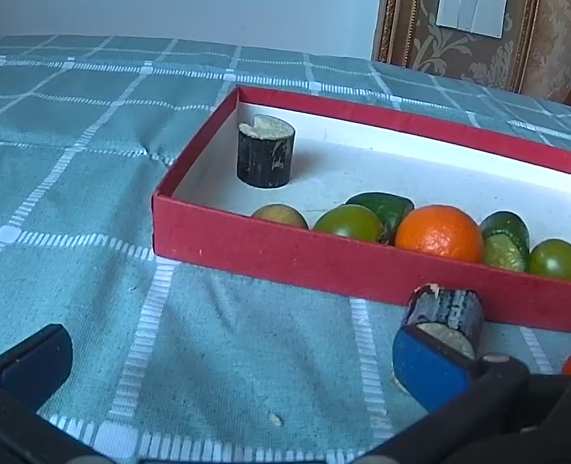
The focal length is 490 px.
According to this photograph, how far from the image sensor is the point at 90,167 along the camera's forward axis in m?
0.292

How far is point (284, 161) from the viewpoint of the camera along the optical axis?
294 millimetres

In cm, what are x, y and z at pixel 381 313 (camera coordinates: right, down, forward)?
(4.4, 3.7, 22.0)

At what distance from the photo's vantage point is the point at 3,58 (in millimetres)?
474

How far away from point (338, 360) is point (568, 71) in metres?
1.242

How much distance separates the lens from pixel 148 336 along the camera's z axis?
0.610ft

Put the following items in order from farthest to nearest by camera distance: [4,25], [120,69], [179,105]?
[4,25] > [120,69] > [179,105]

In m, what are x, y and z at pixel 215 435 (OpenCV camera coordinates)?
(-0.022, 0.069, 0.153)

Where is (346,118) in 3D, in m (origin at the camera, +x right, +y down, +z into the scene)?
(0.048, -0.087, 0.368)

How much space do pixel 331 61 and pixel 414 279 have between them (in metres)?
0.483

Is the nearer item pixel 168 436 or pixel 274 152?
pixel 168 436

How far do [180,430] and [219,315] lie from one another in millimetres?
62

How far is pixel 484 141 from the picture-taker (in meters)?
0.364

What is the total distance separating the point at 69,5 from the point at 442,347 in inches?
33.67

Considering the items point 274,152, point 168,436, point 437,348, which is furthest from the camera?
point 274,152

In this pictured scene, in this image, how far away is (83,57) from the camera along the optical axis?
0.492 m

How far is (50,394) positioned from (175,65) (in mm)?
450

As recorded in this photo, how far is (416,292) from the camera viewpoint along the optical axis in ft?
0.645

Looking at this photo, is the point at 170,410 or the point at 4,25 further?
the point at 4,25

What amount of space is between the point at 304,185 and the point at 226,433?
0.608ft

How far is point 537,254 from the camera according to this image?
0.232 m

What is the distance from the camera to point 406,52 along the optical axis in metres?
0.867

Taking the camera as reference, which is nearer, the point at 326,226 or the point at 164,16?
the point at 326,226
